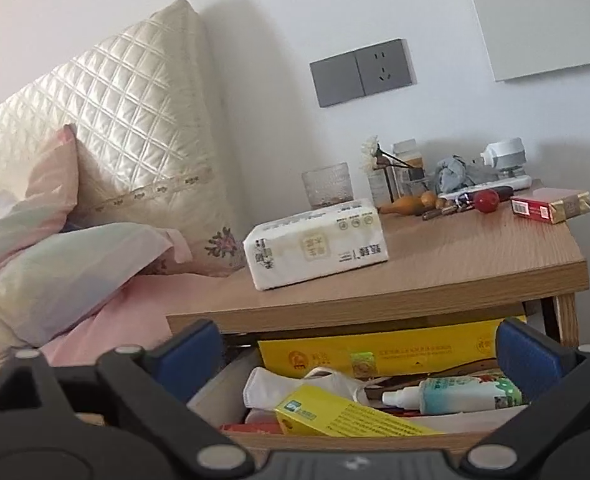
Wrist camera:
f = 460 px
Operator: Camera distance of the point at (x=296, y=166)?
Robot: Close to 86.6 cm.
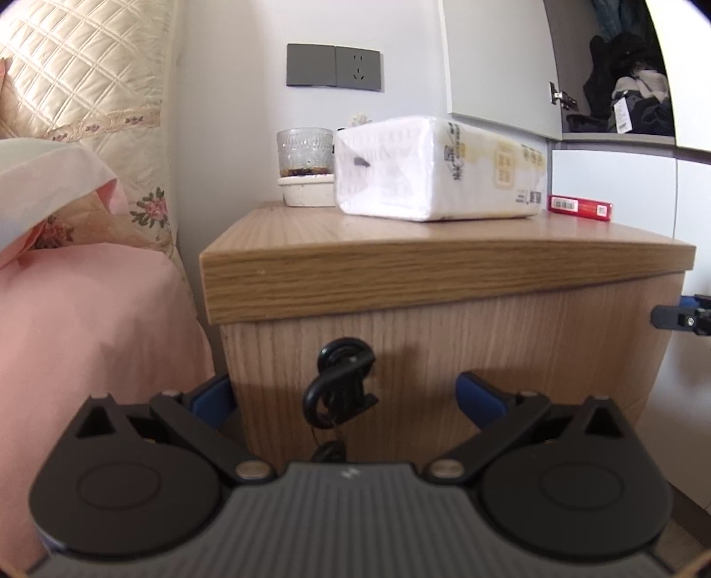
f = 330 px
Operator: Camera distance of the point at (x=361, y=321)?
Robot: Close to 12.6 cm.
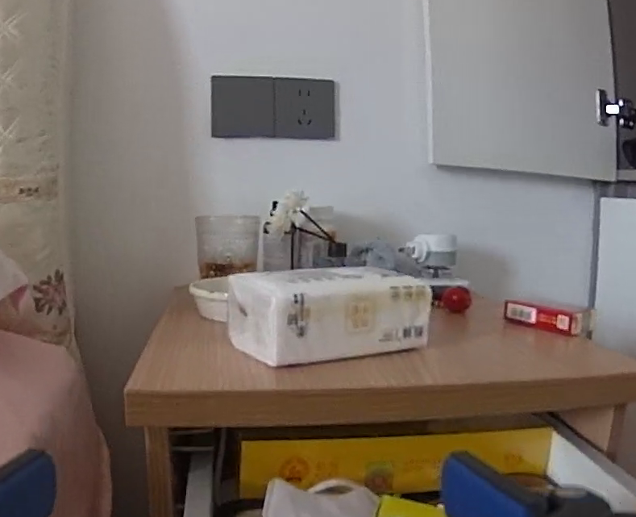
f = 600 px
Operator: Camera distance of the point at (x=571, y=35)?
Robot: Close to 88.7 cm.
